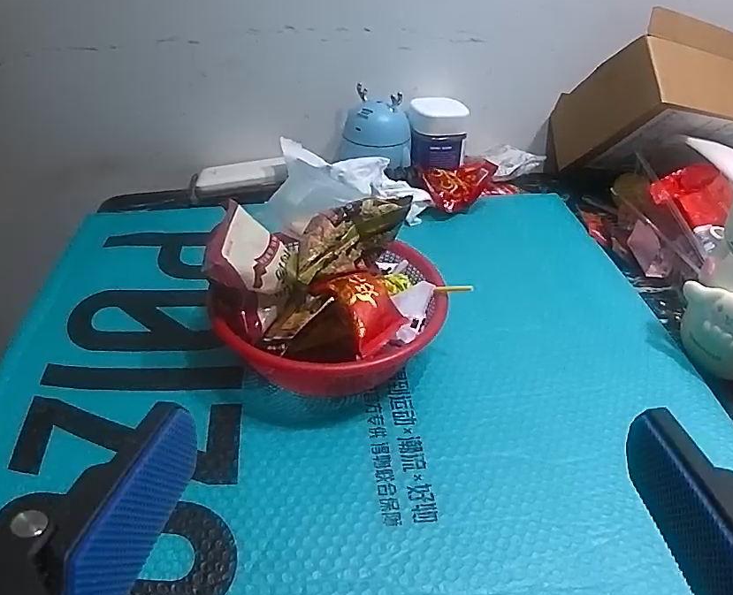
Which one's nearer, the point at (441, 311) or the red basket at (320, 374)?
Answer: red basket at (320, 374)
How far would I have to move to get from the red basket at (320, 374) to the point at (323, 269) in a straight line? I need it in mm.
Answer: 73
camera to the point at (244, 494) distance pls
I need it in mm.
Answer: 327
